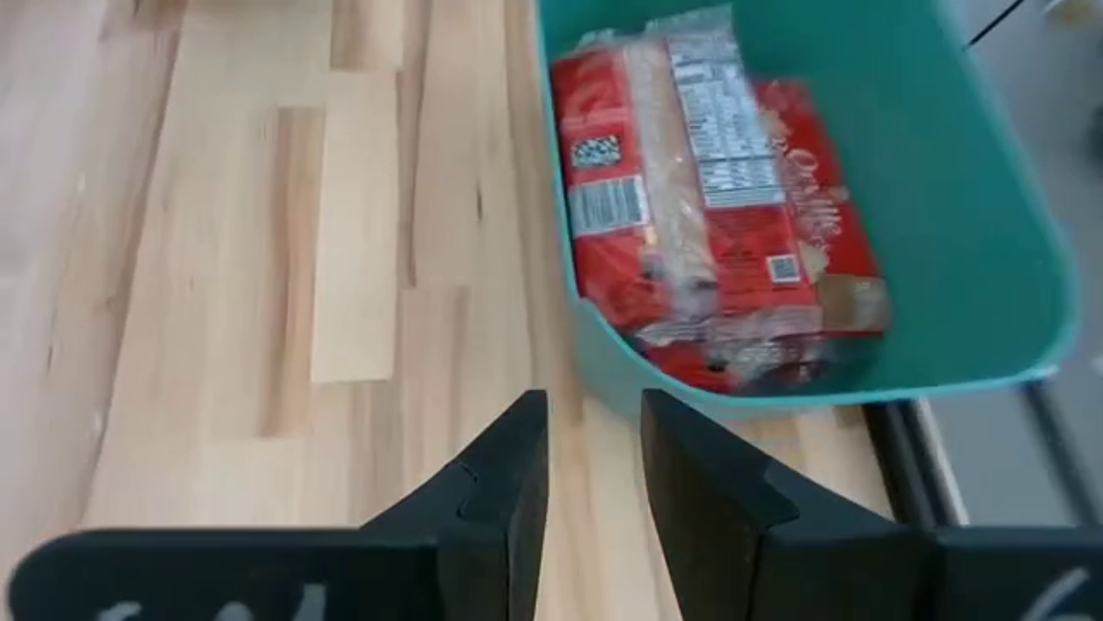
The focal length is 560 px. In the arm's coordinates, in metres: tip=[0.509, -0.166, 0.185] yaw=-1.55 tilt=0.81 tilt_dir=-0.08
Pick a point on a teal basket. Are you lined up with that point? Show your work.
Teal basket: at (962, 235)
Spot straight below the gripper: (533, 510)
Offset right in the picture ≈ 0.183 m
Offset up in the picture ≈ 0.107 m
Picture right, in the arm's axes = (cos(yaw), sin(yaw)) = (cos(-1.55), sin(-1.55)) = (0.021, -1.000)
Picture up, in the arm's axes = (-sin(yaw), cos(yaw)) = (1.000, 0.021)
Move = offset right * picture right + offset up * picture up = 0.183 * (0.021, -1.000) + 0.107 * (1.000, 0.021) = (0.111, -0.181) m
Goal = tip + move = (0.509, -0.166) + (0.111, -0.181) = (0.620, -0.347) m
Distance to move = sqrt(0.111^2 + (-0.181)^2) = 0.212 m
Lined up (within 0.02 m)? 0.212 >= 0.02, so no
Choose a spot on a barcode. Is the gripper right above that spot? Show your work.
Barcode: at (607, 200)
Spot straight below the gripper: (533, 510)
Offset right in the picture ≈ 0.027 m
Offset up in the picture ≈ 0.127 m
Picture right, in the arm's axes = (cos(yaw), sin(yaw)) = (cos(-1.55), sin(-1.55)) = (0.021, -1.000)
Picture up, in the arm's axes = (-sin(yaw), cos(yaw)) = (1.000, 0.021)
Move = offset right * picture right + offset up * picture up = 0.027 * (0.021, -1.000) + 0.127 * (1.000, 0.021) = (0.128, -0.024) m
Goal = tip + move = (0.509, -0.166) + (0.128, -0.024) = (0.637, -0.190) m
Distance to move = sqrt(0.128^2 + (-0.024)^2) = 0.130 m
Lined up (within 0.02 m)? 0.130 >= 0.02, so no
